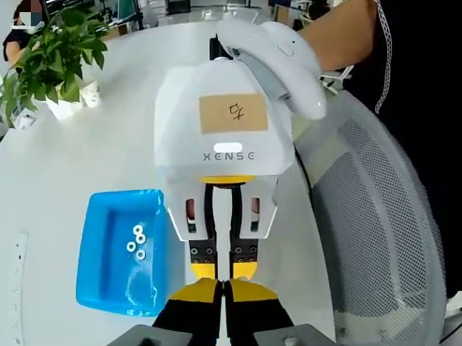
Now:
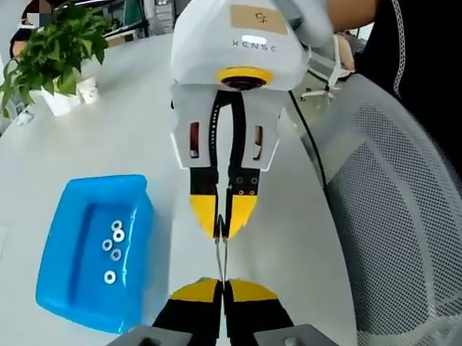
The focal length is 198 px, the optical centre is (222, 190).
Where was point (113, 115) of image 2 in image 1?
[118, 121]
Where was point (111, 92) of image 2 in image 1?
[113, 95]
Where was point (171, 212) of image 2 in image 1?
hidden
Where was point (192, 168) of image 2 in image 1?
moved
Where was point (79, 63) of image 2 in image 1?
[80, 68]
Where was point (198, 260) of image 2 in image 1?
hidden
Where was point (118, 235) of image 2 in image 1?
[140, 238]
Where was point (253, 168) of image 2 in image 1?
moved
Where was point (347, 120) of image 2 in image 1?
[333, 131]
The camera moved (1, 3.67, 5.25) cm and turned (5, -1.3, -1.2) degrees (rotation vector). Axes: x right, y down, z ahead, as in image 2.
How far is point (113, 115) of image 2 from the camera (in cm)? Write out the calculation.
Same point in image 1: (118, 121)
Lens distortion: too large to triangulate
Depth by eye: about 38.3 cm
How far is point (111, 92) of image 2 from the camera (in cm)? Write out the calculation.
Same point in image 1: (113, 95)
Lens distortion: too large to triangulate
Depth by eye: about 47.0 cm
